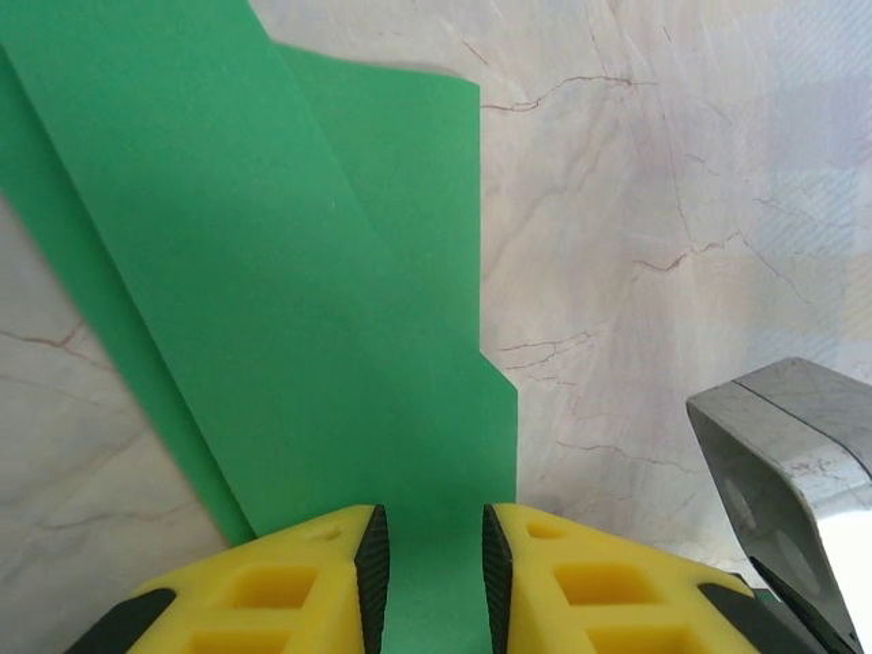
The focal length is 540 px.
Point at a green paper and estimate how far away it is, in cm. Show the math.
Location: (334, 394)
Endpoints: (170, 367), (389, 251)
Size in pixels = √((389 - 170)² + (367 - 251)²) = 248 px
Physical size ≈ 3.8 cm
Distance from the camera = focal length · physical size / size in pixels = 540 · 3.8 / 248 = 8.3 cm
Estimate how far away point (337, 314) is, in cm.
8.4
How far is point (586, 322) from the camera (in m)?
0.130
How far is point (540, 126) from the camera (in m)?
0.112
